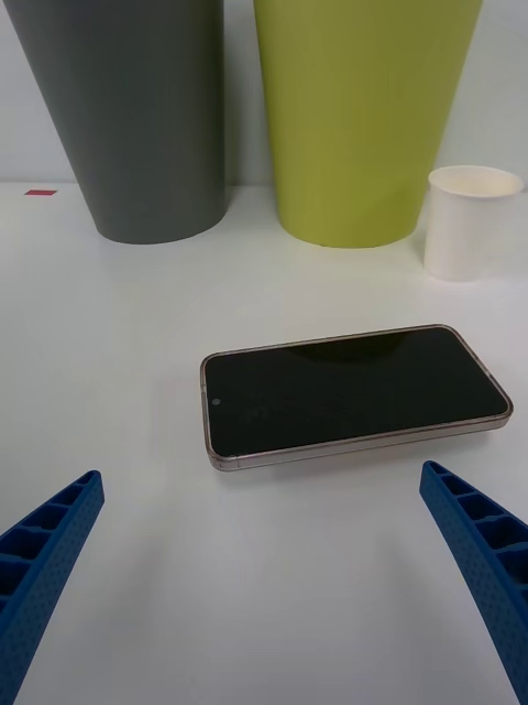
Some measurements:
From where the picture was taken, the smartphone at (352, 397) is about 9.3 inches away.
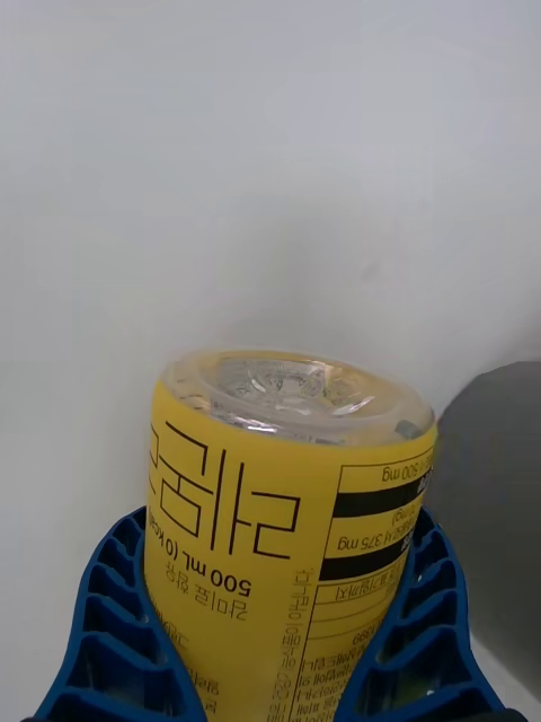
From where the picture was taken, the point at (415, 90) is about 9.2 inches away.
